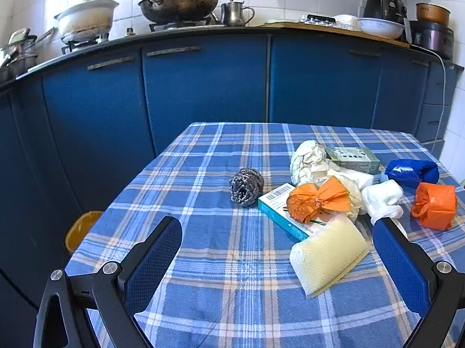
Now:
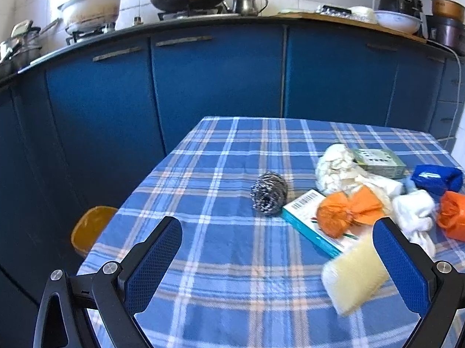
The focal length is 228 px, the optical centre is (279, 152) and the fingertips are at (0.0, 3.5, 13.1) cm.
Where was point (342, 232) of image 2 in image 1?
[309, 218]
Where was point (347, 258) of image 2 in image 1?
[314, 241]
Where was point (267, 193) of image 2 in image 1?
[243, 185]
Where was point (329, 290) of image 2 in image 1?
[297, 270]
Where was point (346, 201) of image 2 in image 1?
[315, 190]
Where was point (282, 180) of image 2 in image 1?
[258, 174]
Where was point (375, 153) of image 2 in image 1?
[350, 151]
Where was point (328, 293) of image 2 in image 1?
[296, 274]
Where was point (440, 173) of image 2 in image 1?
[413, 166]
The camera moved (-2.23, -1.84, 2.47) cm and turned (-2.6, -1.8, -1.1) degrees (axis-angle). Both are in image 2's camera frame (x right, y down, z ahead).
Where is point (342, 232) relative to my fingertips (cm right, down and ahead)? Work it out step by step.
Match in image 1: (309, 218)
Lens distortion: too large to triangulate
Estimated depth ≈ 20.0 cm
Right of the camera ≈ 5.9 cm
Down from the camera ≈ 7.6 cm
From the fingertips = (right, down, depth) − fingertips = (5.9, 7.6, 20.0) − (0.0, 3.5, 13.1) = (5.9, 4.1, 6.9) cm
Between the fingers? no
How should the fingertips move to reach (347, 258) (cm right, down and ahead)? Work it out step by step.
Match in image 1: (314, 241)
Lens distortion: too large to triangulate
Estimated depth ≈ 17.7 cm
Right of the camera ≈ 5.9 cm
Down from the camera ≈ 9.3 cm
From the fingertips = (right, down, depth) − fingertips = (5.9, 9.3, 17.7) − (0.0, 3.5, 13.1) = (5.9, 5.8, 4.6) cm
Between the fingers? no
